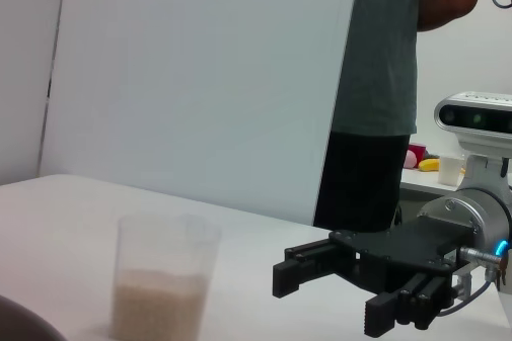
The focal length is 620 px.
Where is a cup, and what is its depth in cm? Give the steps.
Pixel: (163, 279)
Edges: (114, 278), (208, 287)
Size in pixels = sqrt((208 - 114)^2 + (287 - 278)^2) = 94 px
True size ≈ 6.2 cm
Depth = focal length * true size / size in pixels = 620 * 6.2 / 94 = 40.9 cm
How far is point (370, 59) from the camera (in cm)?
91.6
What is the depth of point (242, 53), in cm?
81.0
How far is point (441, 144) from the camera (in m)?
2.330
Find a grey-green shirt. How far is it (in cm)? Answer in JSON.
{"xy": [410, 43], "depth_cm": 94.0}
